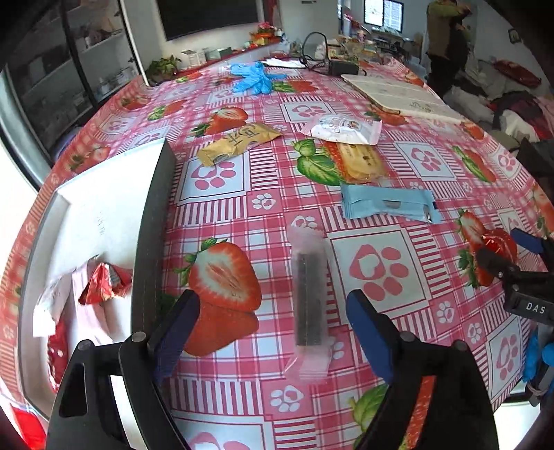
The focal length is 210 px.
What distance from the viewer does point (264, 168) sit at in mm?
201

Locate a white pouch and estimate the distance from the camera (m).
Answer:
(343,128), 0.182 m

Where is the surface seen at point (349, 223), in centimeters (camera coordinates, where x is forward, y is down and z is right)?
(16.1, -1.0, 6.2)

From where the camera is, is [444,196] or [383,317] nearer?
[383,317]

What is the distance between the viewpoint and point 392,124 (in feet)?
0.80

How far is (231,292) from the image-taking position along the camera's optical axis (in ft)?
0.46

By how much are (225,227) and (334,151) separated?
0.467ft

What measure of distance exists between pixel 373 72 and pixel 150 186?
0.62m

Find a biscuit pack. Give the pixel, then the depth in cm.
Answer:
(360,163), 17.9 cm

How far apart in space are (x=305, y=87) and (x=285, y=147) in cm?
21.6

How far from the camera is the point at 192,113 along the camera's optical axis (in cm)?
29.9

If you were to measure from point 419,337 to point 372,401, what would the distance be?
0.179ft

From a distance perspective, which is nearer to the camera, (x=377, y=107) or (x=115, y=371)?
(x=115, y=371)

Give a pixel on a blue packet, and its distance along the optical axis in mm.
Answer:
(388, 204), 153 mm

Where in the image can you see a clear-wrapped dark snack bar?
(309, 298)

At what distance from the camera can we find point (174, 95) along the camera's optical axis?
38.3 cm

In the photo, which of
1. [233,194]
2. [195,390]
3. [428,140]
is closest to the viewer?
[195,390]

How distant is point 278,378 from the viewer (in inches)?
4.22

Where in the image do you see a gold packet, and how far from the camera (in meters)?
(239,142), 0.208 meters

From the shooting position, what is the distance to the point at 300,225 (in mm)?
164

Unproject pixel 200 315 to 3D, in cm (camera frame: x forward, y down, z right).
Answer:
(13.2, 5.3, -4.8)

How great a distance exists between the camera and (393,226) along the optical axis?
0.16 m

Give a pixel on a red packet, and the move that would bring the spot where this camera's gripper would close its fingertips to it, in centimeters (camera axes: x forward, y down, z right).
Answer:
(102,284), offset (-1.4, 0.0, -12.4)
